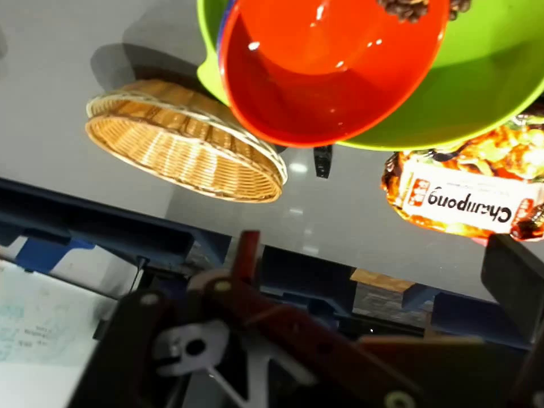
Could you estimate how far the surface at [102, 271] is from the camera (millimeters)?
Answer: 4950 mm from the camera.
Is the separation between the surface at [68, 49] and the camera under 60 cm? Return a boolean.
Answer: True
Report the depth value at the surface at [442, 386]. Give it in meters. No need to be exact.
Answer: Depth: 0.08 m.
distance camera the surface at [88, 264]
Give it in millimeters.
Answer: I'd estimate 4773 mm.
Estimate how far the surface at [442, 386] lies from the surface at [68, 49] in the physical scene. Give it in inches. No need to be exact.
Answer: Approximately 19 in.
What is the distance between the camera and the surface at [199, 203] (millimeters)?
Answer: It's roughly 824 mm from the lens.
